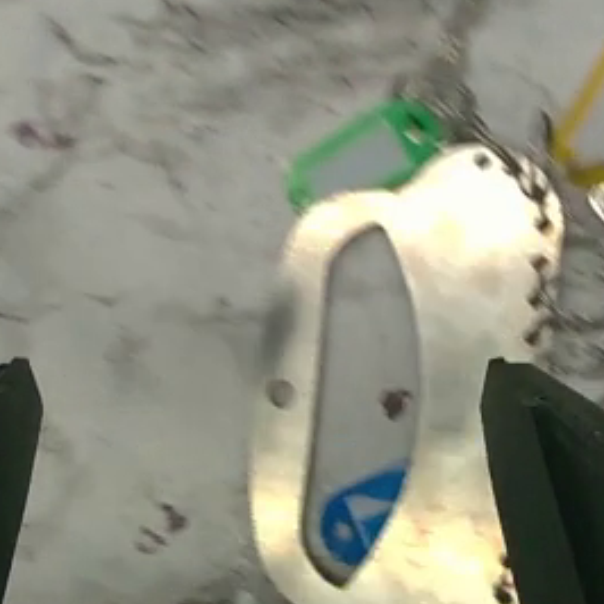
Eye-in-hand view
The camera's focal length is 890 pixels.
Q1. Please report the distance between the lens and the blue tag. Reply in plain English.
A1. 25.7 centimetres.

